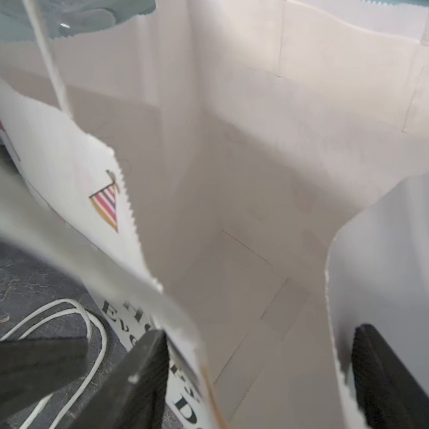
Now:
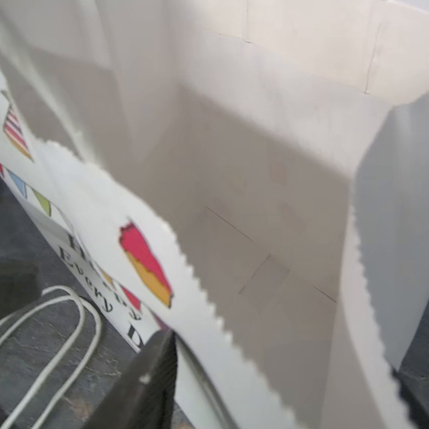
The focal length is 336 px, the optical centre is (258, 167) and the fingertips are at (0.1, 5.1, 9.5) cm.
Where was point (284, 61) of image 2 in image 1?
[316, 96]
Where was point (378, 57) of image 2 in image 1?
[418, 99]
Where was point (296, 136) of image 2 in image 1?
[325, 167]
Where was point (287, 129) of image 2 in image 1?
[315, 159]
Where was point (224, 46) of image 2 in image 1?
[253, 78]
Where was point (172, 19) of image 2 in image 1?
[200, 49]
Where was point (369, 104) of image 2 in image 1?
[405, 141]
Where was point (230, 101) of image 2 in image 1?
[256, 129]
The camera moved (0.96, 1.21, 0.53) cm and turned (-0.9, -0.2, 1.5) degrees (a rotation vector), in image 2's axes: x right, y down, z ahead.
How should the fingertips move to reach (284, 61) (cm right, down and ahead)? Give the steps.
Same point in image 1: (316, 96)
Lens distortion: small, but non-square pixels can throw off triangulation
Depth by eye ~ 19.1 cm
Right of the camera ~ 1.5 cm
Down from the camera ~ -5.6 cm
From the fingertips = (right, down, depth) - fingertips = (1.5, -5.6, 19.1) - (0.1, 5.1, 9.5) = (1.4, -10.7, 9.6) cm
Would closing now pinch that exact spot? no
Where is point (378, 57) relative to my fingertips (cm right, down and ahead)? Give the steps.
Same point in image 1: (418, 99)
Lens distortion: small, but non-square pixels can throw off triangulation
Depth by eye ~ 15.9 cm
Right of the camera ~ 5.7 cm
Down from the camera ~ -4.8 cm
From the fingertips = (right, down, depth) - fingertips = (5.7, -4.8, 15.9) - (0.1, 5.1, 9.5) = (5.6, -9.9, 6.4) cm
Would closing now pinch that exact spot? no
